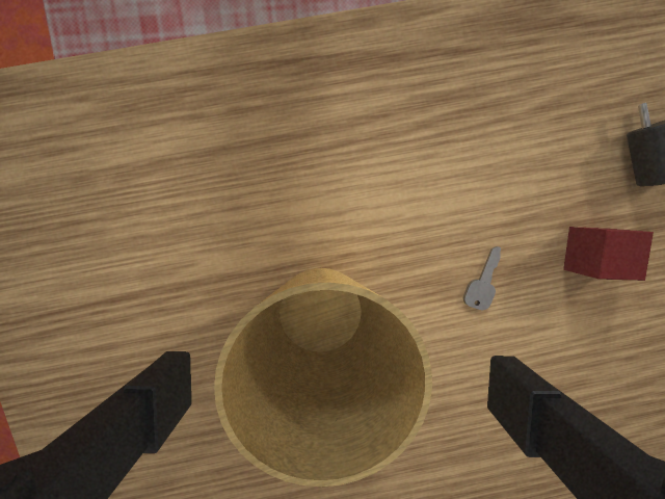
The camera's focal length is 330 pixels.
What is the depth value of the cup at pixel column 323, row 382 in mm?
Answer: 205 mm
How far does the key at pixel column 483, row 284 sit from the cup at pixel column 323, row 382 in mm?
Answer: 131 mm
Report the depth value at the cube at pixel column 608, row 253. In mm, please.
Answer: 209 mm
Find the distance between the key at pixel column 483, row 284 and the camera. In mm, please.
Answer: 237 mm
